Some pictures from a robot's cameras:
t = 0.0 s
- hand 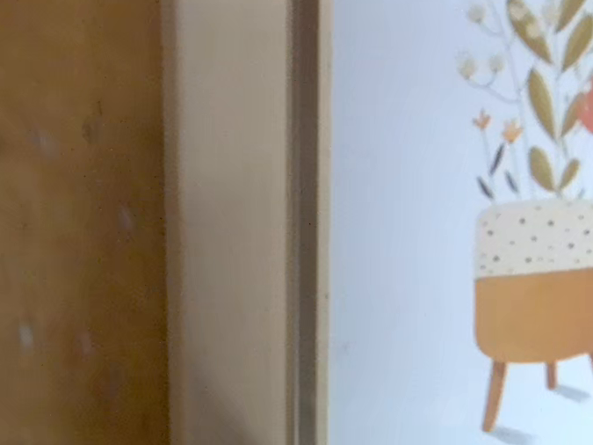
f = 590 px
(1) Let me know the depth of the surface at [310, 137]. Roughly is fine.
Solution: about 99mm
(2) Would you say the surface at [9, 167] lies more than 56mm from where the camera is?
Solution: yes
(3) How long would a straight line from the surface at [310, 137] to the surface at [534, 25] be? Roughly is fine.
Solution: about 46mm
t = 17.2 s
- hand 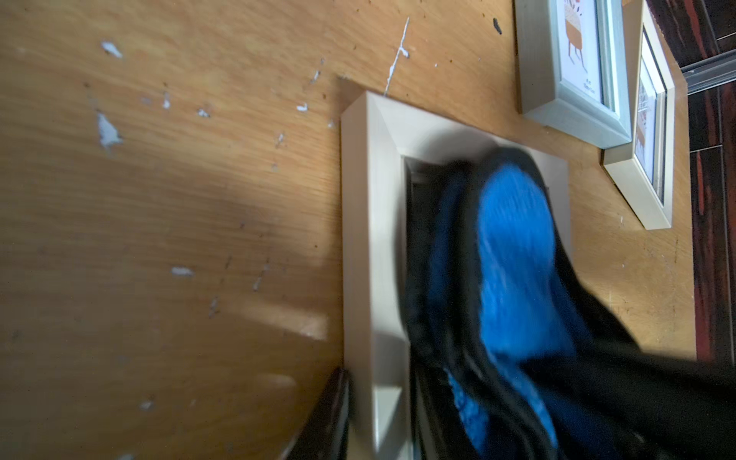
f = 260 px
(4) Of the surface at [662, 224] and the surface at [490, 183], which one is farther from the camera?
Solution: the surface at [662, 224]
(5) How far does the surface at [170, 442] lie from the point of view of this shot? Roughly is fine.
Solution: about 70mm
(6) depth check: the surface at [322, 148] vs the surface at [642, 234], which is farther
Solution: the surface at [642, 234]
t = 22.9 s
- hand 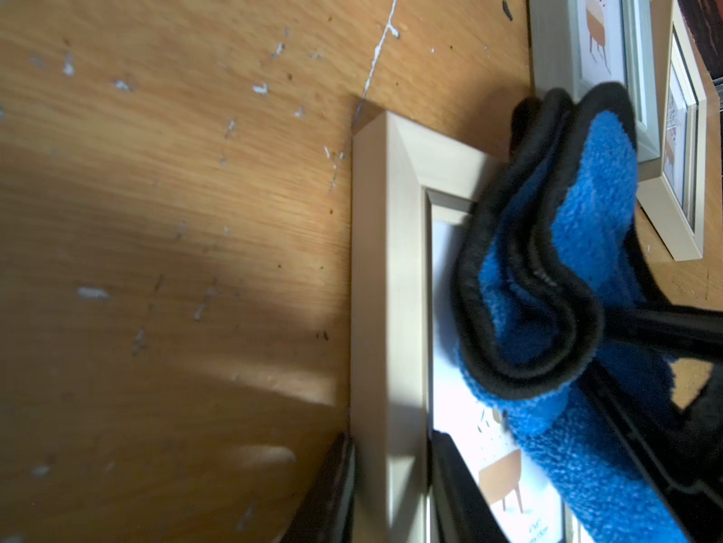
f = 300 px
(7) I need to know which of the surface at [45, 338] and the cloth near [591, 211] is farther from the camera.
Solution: the cloth near [591, 211]
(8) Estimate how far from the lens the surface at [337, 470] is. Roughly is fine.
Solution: about 77mm
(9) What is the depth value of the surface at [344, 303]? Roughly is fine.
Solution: about 100mm
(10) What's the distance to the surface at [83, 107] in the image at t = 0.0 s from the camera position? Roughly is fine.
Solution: about 97mm
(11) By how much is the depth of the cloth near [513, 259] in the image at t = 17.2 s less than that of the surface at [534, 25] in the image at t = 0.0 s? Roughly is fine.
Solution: 26mm
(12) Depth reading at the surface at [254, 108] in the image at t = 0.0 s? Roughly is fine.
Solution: about 91mm
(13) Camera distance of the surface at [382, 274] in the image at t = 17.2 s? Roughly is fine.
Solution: about 81mm
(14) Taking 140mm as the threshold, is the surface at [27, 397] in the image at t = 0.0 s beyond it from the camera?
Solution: no
